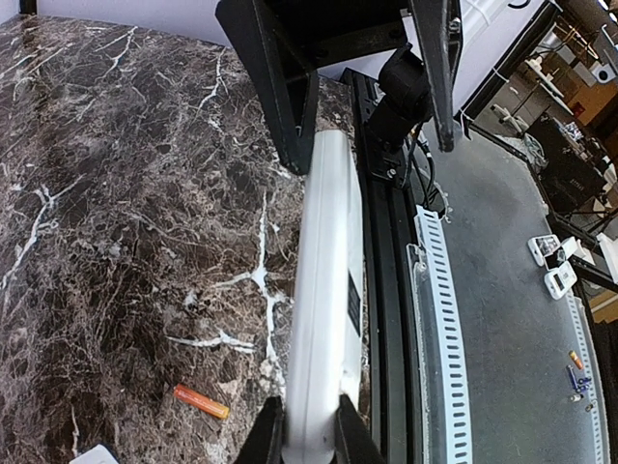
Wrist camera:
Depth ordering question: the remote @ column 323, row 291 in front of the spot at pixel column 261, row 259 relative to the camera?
Yes
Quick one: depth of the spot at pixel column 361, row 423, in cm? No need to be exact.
About 7 cm
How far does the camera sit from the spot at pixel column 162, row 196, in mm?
About 305 mm
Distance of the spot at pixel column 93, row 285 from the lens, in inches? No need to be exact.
About 9 in
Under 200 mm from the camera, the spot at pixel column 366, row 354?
No
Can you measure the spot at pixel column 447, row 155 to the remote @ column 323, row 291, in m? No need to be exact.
About 0.55 m
